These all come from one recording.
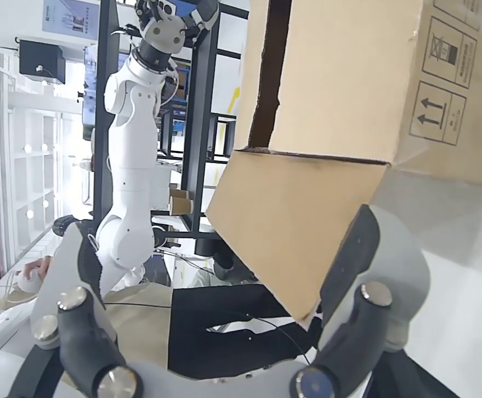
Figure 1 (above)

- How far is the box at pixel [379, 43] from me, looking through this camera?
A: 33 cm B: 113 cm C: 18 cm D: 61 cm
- C
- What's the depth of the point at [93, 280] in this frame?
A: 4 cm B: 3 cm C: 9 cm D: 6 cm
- C
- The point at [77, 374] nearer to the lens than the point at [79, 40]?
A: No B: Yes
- B
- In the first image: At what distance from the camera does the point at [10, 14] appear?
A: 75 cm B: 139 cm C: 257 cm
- C
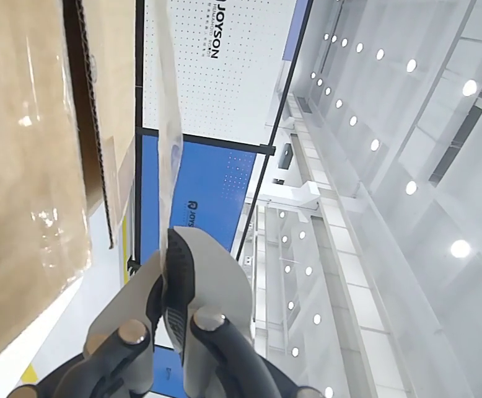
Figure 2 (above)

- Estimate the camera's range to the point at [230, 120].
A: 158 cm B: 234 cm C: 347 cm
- B
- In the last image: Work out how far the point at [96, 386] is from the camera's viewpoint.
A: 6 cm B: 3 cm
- A
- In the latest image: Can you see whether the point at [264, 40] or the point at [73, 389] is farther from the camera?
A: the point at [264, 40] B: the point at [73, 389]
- A
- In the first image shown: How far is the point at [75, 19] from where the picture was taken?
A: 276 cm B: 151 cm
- A
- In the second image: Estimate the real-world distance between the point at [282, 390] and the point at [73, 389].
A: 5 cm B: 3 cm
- A
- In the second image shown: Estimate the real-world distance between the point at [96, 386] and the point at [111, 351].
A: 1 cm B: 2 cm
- A
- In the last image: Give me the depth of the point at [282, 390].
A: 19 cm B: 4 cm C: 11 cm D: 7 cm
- D
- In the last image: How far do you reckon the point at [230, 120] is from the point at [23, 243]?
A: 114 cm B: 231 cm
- B
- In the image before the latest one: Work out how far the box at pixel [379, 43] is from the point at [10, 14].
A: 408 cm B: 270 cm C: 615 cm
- A
